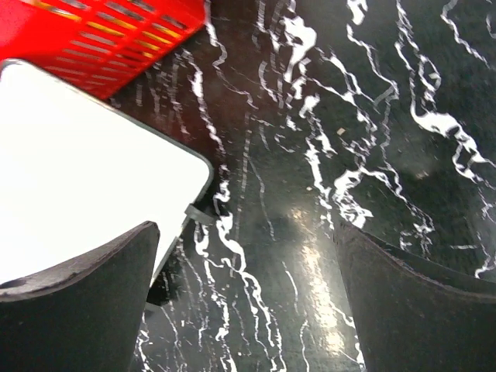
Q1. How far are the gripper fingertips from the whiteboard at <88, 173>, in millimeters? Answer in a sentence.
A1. Right now, the whiteboard at <88, 173> is 230 millimeters from the gripper tips.

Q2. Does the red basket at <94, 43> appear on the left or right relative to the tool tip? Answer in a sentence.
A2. To grasp the red basket at <94, 43>, the jaws have to slide left.

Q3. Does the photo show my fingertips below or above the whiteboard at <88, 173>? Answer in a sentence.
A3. The fingertips appear below the whiteboard at <88, 173> in the photo.

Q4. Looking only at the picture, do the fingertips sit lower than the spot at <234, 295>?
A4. No.

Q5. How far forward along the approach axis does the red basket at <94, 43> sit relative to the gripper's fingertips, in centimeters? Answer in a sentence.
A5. Counting only the direction the gripper points, the red basket at <94, 43> is ahead of the jaw tips by 21.1 centimeters.

